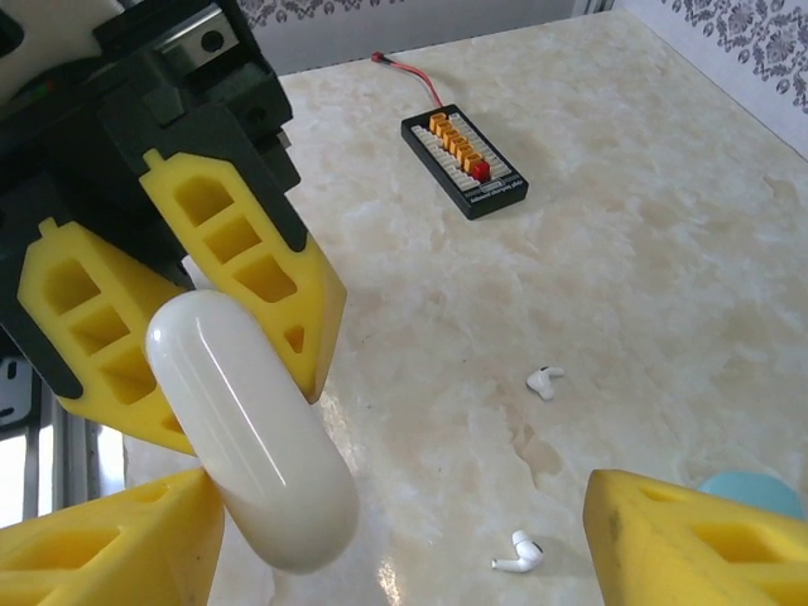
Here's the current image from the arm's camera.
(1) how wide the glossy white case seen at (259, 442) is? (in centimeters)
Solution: I'd estimate 2.1cm.
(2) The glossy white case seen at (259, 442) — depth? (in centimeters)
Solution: Its depth is about 8.4cm.
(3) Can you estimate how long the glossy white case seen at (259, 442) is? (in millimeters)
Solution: close to 57mm
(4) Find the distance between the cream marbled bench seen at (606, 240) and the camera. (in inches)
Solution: About 18.3in.
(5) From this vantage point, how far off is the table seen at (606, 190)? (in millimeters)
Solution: It's roughly 500mm from the lens.
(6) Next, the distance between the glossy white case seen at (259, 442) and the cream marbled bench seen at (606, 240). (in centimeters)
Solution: ~44.4cm
